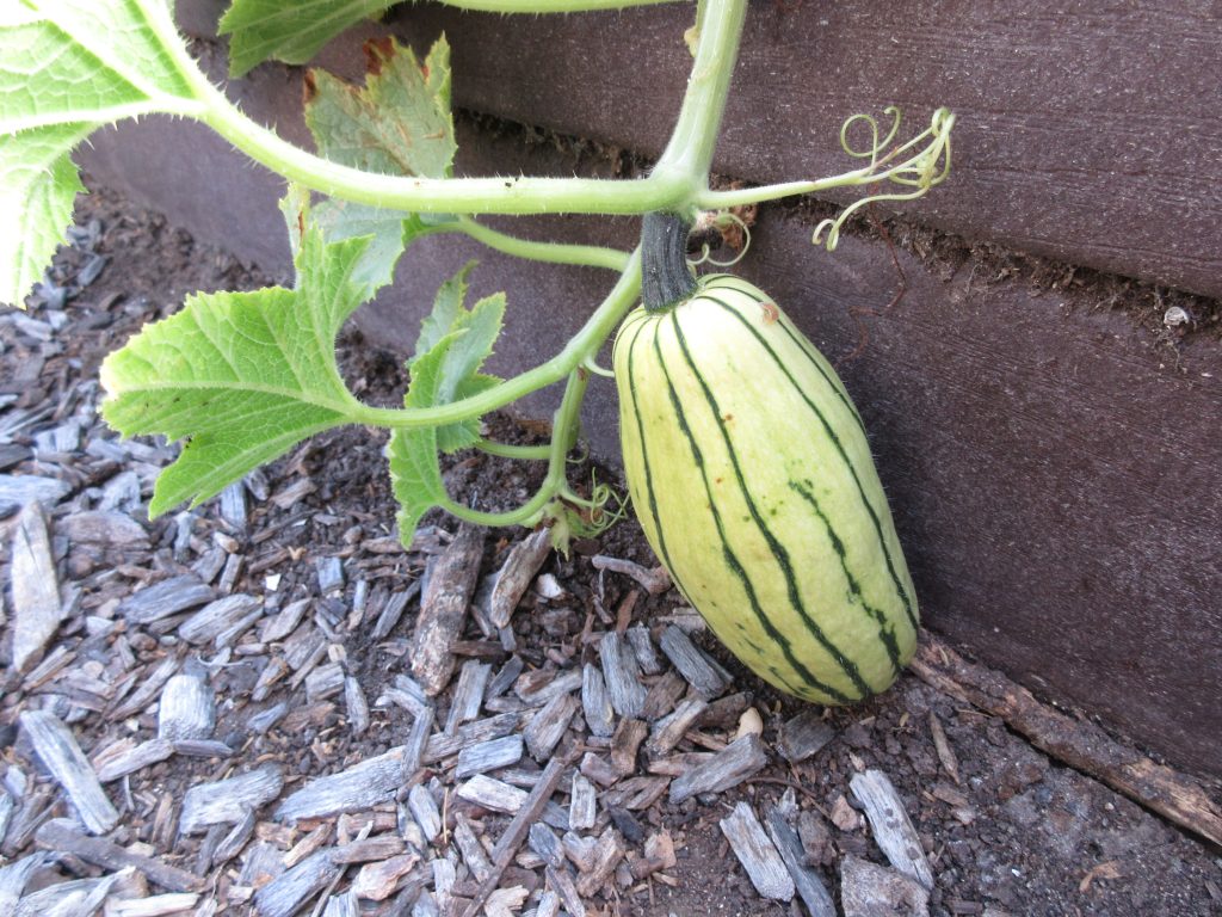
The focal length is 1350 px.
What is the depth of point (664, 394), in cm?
50.7
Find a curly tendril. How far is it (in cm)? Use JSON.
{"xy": [894, 164], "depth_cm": 53.0}
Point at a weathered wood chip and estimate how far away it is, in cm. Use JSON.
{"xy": [446, 608], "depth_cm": 65.4}
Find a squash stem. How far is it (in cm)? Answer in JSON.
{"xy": [665, 260], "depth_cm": 52.3}
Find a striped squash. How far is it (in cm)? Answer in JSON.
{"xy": [765, 494], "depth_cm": 50.3}
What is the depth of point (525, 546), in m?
0.677
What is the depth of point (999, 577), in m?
0.571
